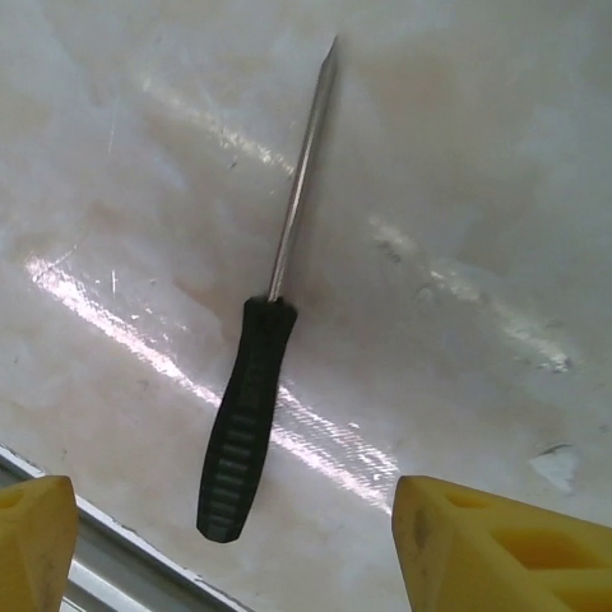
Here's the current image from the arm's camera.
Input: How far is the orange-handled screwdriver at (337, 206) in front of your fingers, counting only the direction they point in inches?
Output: No orange-handled screwdriver in this image
